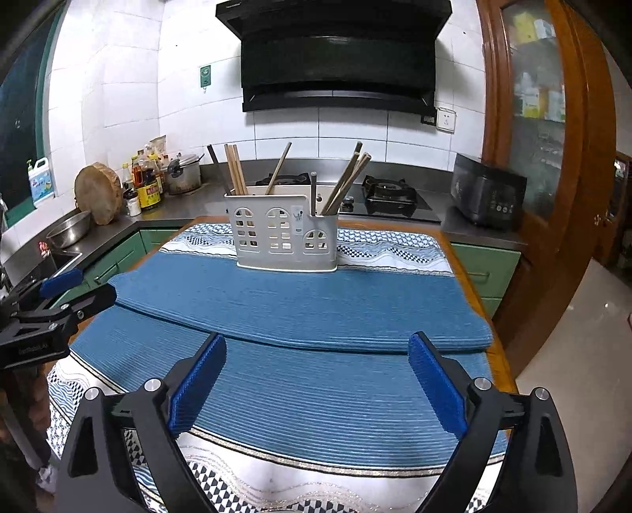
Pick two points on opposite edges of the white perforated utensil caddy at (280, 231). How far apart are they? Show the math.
True size: about 15.5 cm
Edges: (280, 185), (280, 270)
Apparent size = 270 - 185 = 85 px
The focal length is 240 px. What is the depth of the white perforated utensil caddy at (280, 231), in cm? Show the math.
Depth = focal length * true size / apparent size = 240 * 15.5 / 85 = 43.8 cm
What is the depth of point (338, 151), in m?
1.078
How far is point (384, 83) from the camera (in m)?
0.790
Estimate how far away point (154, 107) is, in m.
0.965
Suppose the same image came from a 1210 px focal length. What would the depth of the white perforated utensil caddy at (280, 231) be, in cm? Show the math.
Depth = focal length * true size / apparent size = 1210 * 15.5 / 85 = 220.6 cm
